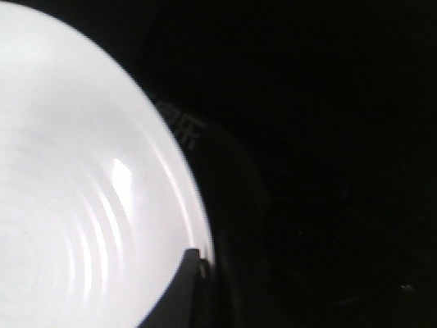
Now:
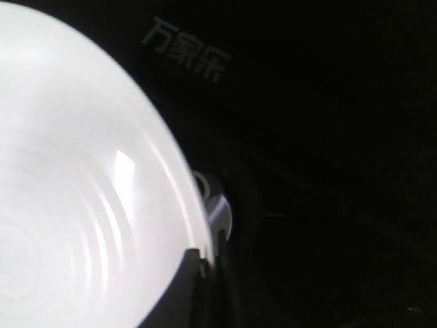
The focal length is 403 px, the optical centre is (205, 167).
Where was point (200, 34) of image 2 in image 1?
[176, 102]
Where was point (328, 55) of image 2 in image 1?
[294, 131]
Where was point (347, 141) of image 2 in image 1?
[310, 214]
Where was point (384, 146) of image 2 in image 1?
[345, 220]
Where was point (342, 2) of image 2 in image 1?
[308, 80]
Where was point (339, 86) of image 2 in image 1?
[304, 161]
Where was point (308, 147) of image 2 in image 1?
[275, 217]
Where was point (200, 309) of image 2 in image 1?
on the gripper
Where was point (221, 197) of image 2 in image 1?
hidden
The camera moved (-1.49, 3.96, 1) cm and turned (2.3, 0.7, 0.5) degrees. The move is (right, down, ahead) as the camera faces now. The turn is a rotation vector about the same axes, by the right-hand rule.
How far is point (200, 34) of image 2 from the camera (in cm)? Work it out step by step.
Match in image 1: (176, 102)
Lens distortion: small
With the camera's turn undone = (176, 102) rotated by (-2.3, -0.7, -0.5) degrees = (171, 119)
Disparity in y = 119 - 34 = 85 px
Pixels from centre = 119 - 167 = -48 px
Depth = (focal length × move down - pixels from centre × move ahead) / disparity = (403 × 3.96 - (-48) × 1) / 85 = (1595.88 - (-48)) / 85 = 1643.88 / 85 = 19.3 cm
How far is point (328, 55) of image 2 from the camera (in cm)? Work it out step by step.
Match in image 1: (294, 131)
Lens distortion: small
With the camera's turn undone = (294, 131) rotated by (-2.3, -0.7, -0.5) degrees = (288, 147)
Disparity in y = 147 - 55 = 92 px
Pixels from centre = 147 - 167 = -20 px
Depth = (focal length × move down - pixels from centre × move ahead) / disparity = (403 × 3.96 - (-20) × 1) / 92 = (1595.88 - (-20)) / 92 = 1615.88 / 92 = 17.6 cm
